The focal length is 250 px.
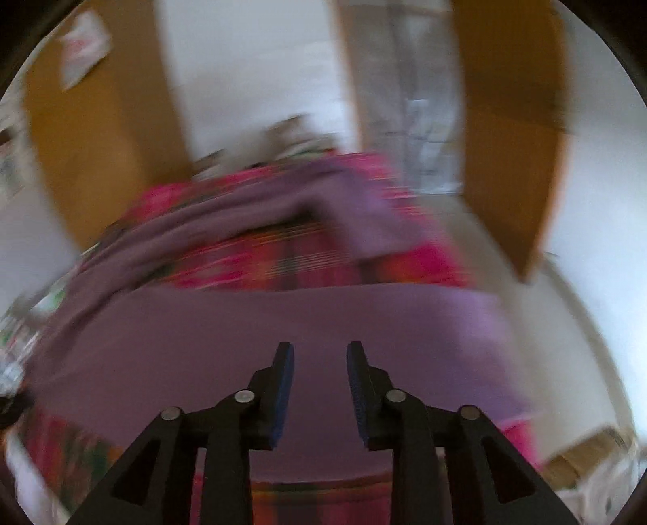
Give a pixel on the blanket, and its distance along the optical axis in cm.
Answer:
[307,259], 27.5 cm

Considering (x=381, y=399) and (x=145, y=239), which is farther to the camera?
(x=145, y=239)

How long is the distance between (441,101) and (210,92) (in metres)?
1.520

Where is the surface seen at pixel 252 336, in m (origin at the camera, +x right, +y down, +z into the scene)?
(-0.056, 0.043, 0.193)

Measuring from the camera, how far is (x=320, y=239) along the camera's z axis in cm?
29.9

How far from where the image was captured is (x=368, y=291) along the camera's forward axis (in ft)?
0.663

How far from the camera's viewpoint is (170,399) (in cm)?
16.3

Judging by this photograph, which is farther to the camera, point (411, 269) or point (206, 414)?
point (411, 269)

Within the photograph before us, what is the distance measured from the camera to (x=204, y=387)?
0.168m

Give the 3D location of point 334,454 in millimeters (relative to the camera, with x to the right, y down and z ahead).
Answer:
(8, 104, 124)

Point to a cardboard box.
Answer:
(586, 456)

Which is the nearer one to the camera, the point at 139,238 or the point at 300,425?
the point at 300,425

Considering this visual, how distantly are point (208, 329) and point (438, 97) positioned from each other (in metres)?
1.935

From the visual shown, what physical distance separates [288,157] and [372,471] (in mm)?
1269

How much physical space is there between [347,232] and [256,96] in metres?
1.313

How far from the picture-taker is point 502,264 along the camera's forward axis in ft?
3.719

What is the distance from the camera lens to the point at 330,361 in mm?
169

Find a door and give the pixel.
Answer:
(514, 133)

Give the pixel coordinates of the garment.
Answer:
(283, 335)

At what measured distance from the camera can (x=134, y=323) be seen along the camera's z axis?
0.230 m

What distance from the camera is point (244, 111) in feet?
3.619
